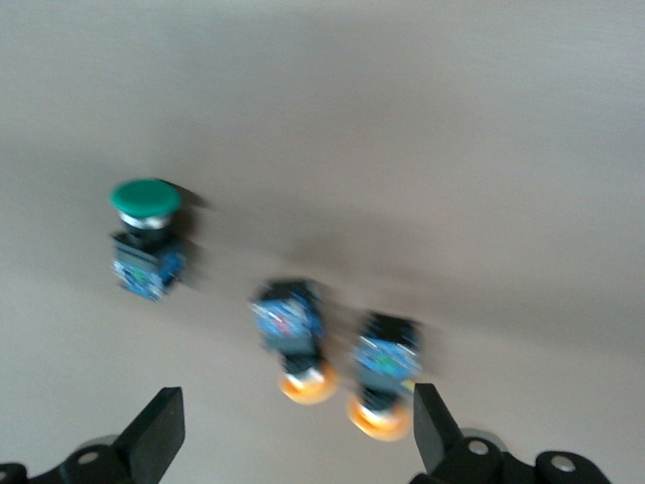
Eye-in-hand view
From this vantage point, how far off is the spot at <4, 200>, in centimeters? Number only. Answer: 30.4
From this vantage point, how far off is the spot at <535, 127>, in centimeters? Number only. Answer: 18.3
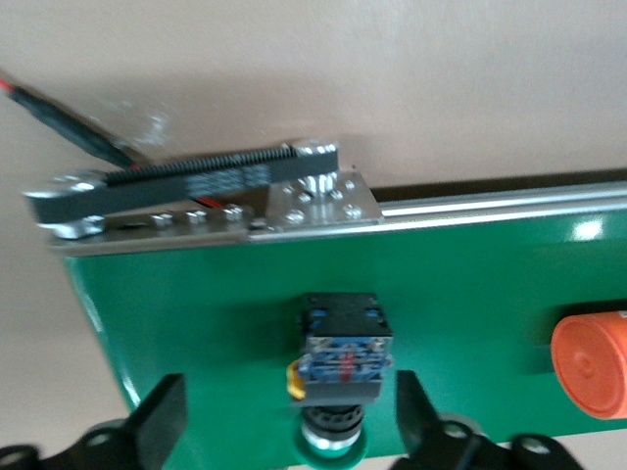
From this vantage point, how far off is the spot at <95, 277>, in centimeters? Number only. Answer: 15.6
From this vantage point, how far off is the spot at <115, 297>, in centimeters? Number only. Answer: 16.1
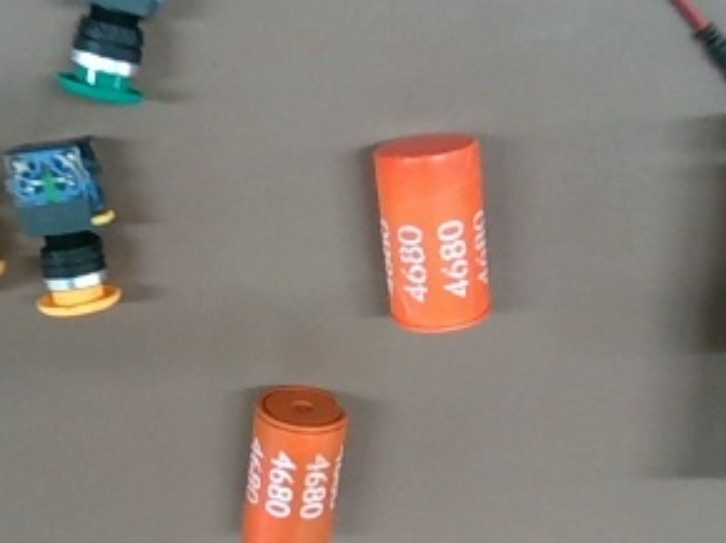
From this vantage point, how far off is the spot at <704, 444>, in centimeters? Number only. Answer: 50.6
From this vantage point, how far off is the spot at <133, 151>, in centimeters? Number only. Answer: 44.9
